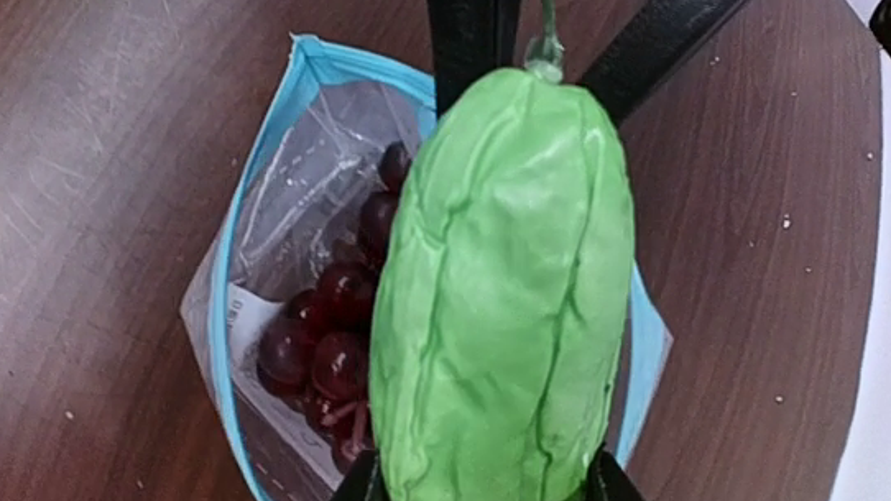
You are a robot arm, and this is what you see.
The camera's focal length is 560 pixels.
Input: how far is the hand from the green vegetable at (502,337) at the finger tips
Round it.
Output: about 4 cm
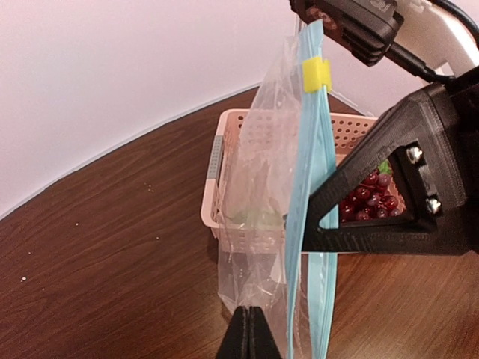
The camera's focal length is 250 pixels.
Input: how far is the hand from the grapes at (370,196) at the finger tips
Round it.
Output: about 27 cm
